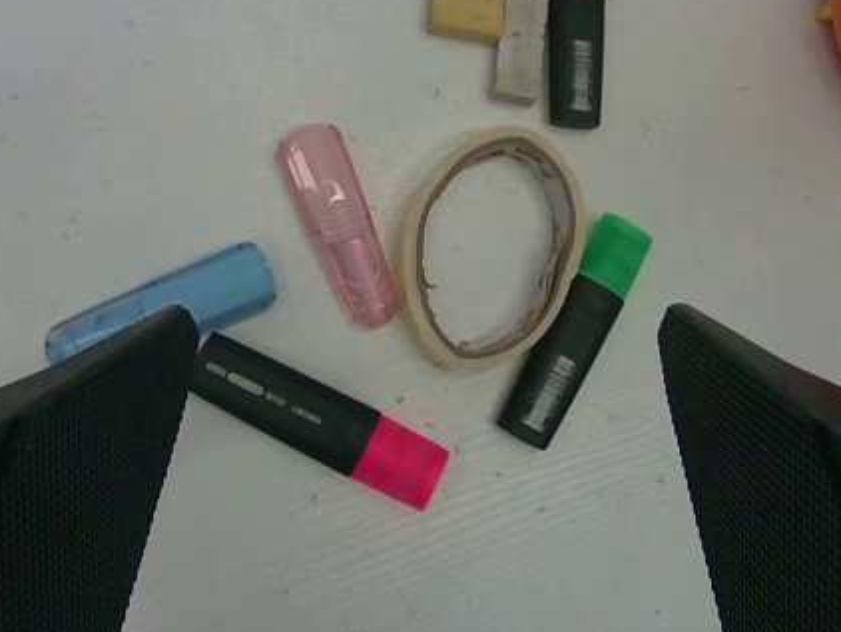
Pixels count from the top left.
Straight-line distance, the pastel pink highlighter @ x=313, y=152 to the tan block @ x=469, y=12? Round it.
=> 9 cm
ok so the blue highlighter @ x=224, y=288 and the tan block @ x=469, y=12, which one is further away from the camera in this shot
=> the tan block
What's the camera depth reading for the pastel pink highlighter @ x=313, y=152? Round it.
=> 31 cm
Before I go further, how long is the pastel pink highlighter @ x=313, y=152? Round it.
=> 8 cm
